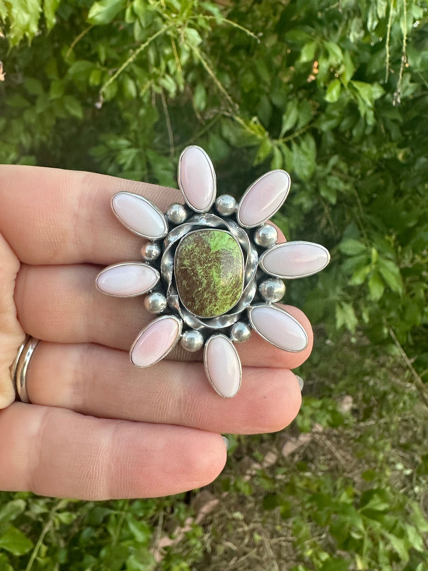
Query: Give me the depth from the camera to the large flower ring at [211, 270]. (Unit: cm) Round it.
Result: 12 cm
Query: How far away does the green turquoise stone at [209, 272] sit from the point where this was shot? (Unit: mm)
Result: 118 mm
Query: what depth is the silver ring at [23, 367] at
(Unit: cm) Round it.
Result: 13 cm
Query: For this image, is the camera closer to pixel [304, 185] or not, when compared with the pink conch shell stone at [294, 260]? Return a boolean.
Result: false
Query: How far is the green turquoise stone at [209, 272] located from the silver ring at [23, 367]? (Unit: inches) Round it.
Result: 2 in
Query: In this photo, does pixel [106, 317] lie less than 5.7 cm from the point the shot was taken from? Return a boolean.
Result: false
